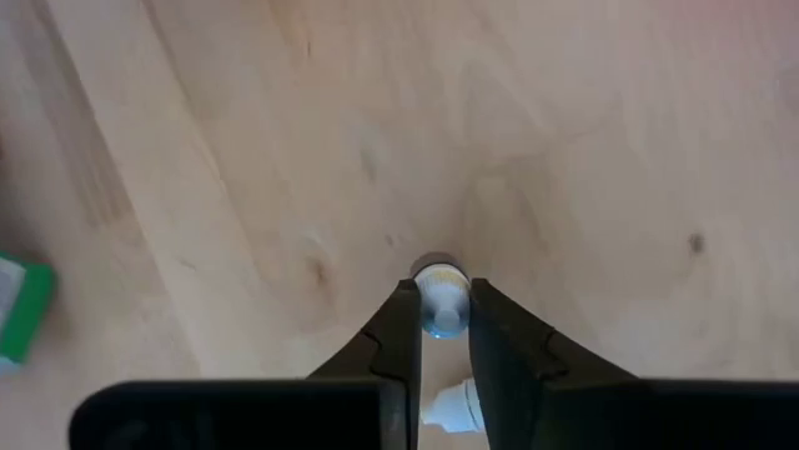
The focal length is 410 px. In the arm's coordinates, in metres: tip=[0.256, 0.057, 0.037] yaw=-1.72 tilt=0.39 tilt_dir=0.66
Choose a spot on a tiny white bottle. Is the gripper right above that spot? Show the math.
Tiny white bottle: at (440, 300)
Where the gripper would land: (440, 295)
Error right in the picture ≈ 0.002 m
Error up in the picture ≈ 0.001 m
Picture right, in the arm's axes = (cos(yaw), sin(yaw)) = (cos(-1.72), sin(-1.72)) = (-0.149, -0.989)
Picture up, in the arm's axes = (-sin(yaw), cos(yaw)) = (0.989, -0.149)
Move = error right × picture right + error up × picture up = 0.002 × (-0.149, -0.989) + 0.001 × (0.989, -0.149) = (0.001, -0.002) m
Goal = tip + move = (0.256, 0.057) + (0.001, -0.002) = (0.257, 0.055) m
Length of the move = √(0.001² + (-0.002)²) = 0.002 m
Lined up (within 0.02 m)? 0.002 < 0.02, so yes
